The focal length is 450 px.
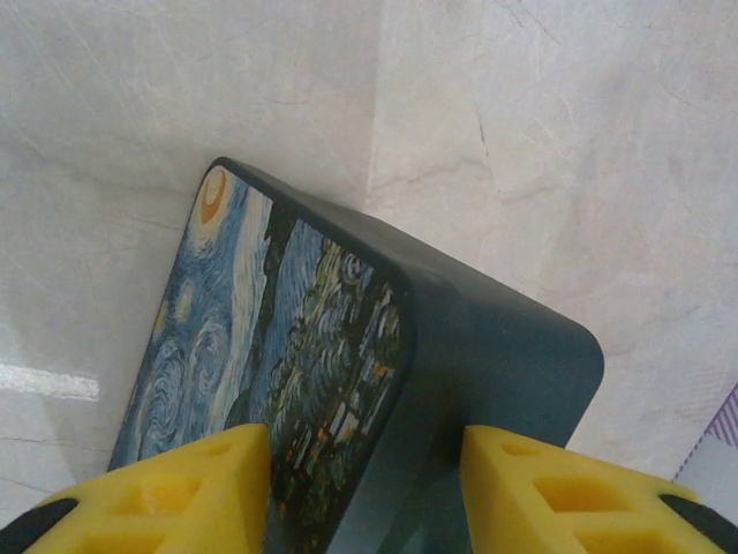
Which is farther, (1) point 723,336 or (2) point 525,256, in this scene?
(1) point 723,336

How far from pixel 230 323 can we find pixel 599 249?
27.5cm

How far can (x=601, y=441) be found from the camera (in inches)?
17.29

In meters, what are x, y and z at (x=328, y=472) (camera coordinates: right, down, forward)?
(-0.007, 0.037, 0.086)

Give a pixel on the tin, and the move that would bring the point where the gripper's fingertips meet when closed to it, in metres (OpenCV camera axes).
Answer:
[484, 359], offset (0.023, -0.019, -0.003)

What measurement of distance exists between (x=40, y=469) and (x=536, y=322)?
0.197 meters

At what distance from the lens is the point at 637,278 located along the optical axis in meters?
0.354

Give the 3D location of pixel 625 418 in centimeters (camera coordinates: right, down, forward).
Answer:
(26.2, 13.9, 44.7)

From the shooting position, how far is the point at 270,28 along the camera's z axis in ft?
0.526

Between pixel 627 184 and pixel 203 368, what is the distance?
0.961 feet

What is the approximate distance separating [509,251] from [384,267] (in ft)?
0.653

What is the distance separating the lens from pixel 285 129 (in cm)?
17.7

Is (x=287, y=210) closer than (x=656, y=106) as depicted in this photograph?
Yes

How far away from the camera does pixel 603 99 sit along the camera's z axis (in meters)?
0.258

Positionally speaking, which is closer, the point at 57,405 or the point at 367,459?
the point at 367,459

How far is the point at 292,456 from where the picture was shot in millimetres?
95

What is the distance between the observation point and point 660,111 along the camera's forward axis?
0.947 feet

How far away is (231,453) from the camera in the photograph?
0.077 meters
